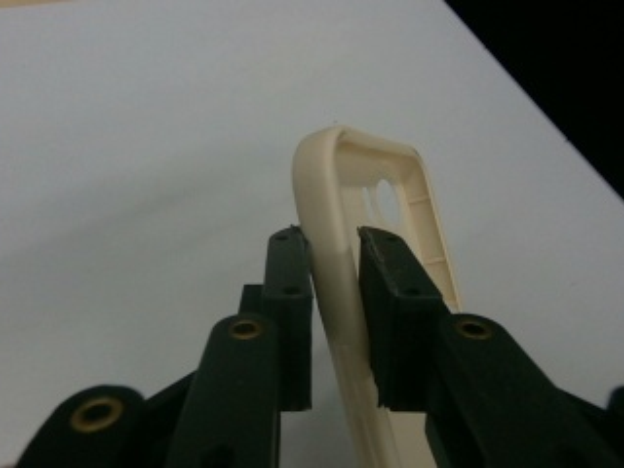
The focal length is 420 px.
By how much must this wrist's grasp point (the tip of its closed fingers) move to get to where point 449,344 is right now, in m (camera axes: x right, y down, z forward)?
(0.016, 0.010, -0.046)

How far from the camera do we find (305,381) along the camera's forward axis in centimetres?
7.9

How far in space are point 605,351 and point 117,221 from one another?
335 mm

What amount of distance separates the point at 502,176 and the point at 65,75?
1.049 feet

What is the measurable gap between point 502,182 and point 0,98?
34.4 cm

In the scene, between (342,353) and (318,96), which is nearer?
(342,353)

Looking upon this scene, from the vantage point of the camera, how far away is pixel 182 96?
0.27m

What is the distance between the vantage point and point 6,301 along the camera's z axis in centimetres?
18.1

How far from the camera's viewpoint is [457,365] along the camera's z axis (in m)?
0.06

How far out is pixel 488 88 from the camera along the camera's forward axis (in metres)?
0.40

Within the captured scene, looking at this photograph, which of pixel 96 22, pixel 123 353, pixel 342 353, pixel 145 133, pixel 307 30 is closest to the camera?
pixel 342 353

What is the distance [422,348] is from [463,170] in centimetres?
28.2

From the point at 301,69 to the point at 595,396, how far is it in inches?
12.04

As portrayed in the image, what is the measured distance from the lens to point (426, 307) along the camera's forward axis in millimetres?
75

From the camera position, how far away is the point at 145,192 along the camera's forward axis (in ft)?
0.75

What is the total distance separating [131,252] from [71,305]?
3.7cm

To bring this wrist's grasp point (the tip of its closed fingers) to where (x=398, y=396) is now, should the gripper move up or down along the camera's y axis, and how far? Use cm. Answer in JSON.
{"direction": "down", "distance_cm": 2.3}

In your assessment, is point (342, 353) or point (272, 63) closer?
point (342, 353)

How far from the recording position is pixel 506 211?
0.33 metres

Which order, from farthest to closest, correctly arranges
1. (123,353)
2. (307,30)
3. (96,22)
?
1. (307,30)
2. (96,22)
3. (123,353)

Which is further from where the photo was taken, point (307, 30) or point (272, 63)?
point (307, 30)

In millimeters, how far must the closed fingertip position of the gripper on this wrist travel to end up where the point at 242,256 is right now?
128

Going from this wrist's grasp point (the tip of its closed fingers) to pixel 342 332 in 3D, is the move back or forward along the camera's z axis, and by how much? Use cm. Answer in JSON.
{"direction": "back", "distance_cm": 1.7}

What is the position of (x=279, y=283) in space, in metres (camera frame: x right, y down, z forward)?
(-0.006, 0.009, 0.080)

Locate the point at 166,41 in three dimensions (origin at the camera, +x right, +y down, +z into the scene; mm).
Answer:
(-98, -129, 281)

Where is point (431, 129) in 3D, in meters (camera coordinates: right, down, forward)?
(0.096, -0.083, 0.341)

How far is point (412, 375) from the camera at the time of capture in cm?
7.9
